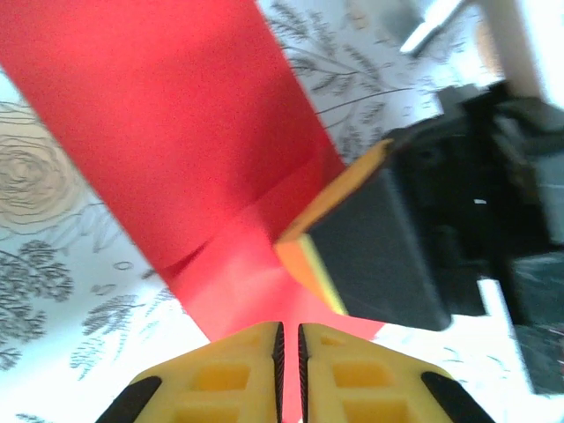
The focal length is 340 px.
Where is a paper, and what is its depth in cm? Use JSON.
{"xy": [167, 115], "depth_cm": 13.4}
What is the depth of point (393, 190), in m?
0.097
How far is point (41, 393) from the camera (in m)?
0.118
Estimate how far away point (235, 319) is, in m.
0.146
